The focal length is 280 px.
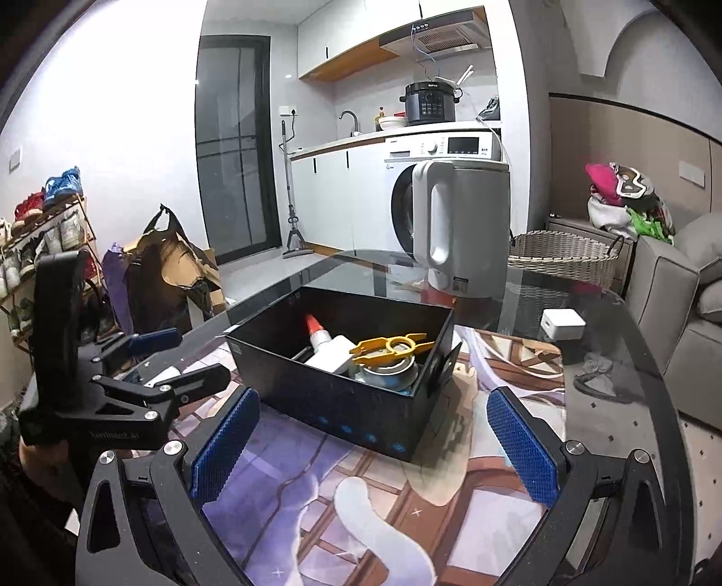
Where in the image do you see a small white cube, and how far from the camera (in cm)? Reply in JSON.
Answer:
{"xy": [562, 323], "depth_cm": 30.4}

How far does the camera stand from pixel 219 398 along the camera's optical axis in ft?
0.824

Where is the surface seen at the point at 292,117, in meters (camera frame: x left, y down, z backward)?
(0.716, -1.698, -1.894)

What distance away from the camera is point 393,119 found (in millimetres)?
1268

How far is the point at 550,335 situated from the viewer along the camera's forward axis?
0.314 metres

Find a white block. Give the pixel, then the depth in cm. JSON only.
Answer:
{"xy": [330, 356], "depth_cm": 25.8}

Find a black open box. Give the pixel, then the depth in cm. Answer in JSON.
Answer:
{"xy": [325, 397], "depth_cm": 18.9}

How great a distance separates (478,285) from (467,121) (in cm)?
99.5

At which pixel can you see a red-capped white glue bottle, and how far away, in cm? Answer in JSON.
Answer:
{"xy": [318, 334], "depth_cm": 28.8}

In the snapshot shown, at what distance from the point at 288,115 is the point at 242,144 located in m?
0.484

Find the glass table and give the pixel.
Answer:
[632, 361]

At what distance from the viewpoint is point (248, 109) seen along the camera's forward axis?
163.8 cm

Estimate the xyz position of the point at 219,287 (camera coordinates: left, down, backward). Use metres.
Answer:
(0.712, -0.115, -1.128)

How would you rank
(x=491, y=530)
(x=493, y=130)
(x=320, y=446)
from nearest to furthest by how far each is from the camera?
(x=491, y=530)
(x=320, y=446)
(x=493, y=130)

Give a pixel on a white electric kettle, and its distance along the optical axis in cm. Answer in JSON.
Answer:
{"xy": [465, 226], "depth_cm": 39.2}

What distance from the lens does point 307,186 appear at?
2.012 metres

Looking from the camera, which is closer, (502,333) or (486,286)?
(502,333)

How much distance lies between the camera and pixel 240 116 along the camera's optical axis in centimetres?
162.5

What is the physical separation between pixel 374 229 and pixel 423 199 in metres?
1.379

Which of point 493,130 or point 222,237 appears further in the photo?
point 222,237

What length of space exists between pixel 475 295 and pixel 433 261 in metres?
0.093

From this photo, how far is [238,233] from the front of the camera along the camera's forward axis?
6.675 ft

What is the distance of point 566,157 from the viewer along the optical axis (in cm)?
106.2
